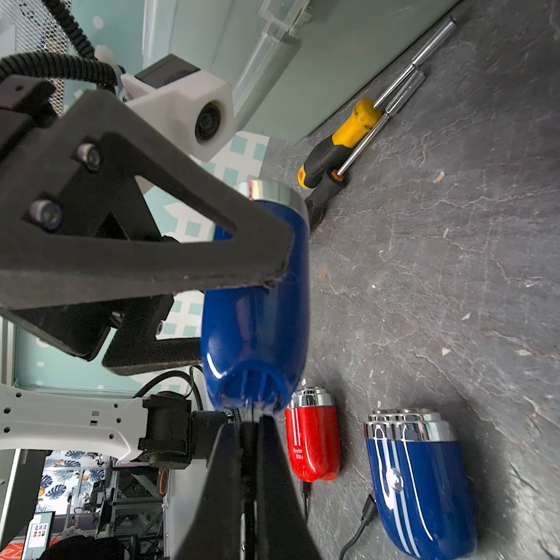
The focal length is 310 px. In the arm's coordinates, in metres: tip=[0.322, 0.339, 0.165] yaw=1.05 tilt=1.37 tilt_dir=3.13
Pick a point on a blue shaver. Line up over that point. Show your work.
Blue shaver: pixel (256, 300)
Going straight down, the gripper lands at: (552, 464)
Error right in the image ≈ 0.027 m, ignoring height (the point only appears left of the landing spot because of the viewpoint)
Error up in the image ≈ 0.034 m
Image right, in the arm's axes = (cos(yaw), sin(yaw)) = (cos(1.05), sin(1.05)) = (0.498, 0.867)
Image up, in the arm's axes = (-sin(yaw), cos(yaw)) = (-0.867, 0.498)
Move = error right · image right + error up · image up = 0.027 · (0.498, 0.867) + 0.034 · (-0.867, 0.498) = (-0.016, 0.040) m
New position = tip + move = (0.322, 0.339) + (-0.016, 0.040) = (0.306, 0.379) m
Length of the move = √((-0.016)² + 0.040²) = 0.043 m
Lined up to begin with (within 0.02 m)? 0.043 ≥ 0.02, so no
